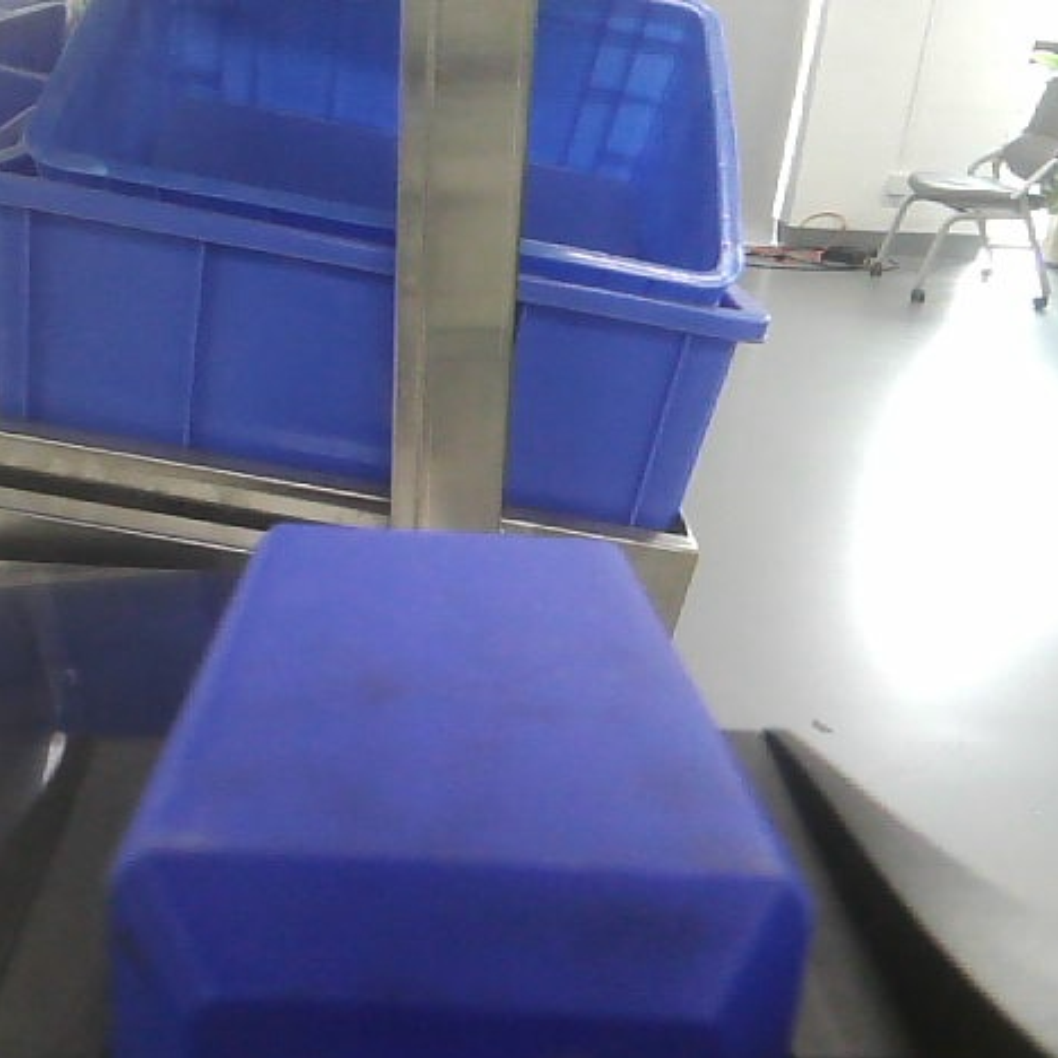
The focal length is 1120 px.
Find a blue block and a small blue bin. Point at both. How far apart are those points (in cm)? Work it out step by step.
Blue block: at (453, 837), depth ≈ 7.2 cm
Small blue bin: at (261, 102), depth ≈ 91.0 cm
Difference in the image plane ≈ 37.0 cm
Depth difference = 91.0 - 7.2 = 83.8 cm
Straight-line distance = √(difference in the image plane² + depth difference²) = √(37.0² + 83.8²) = 91.6 cm
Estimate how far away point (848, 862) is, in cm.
9.0
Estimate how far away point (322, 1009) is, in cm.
6.8
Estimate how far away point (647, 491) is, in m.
0.69
